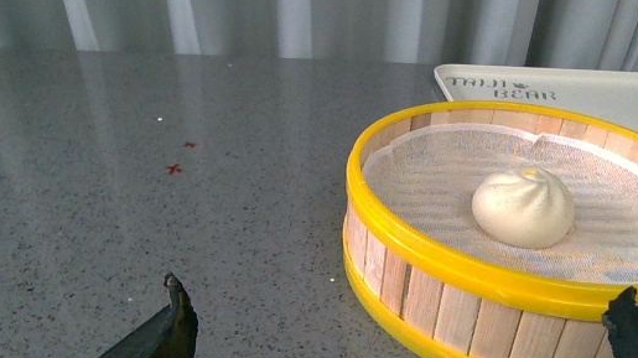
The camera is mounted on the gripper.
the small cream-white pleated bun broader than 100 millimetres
no
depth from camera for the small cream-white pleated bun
approximately 278 millimetres
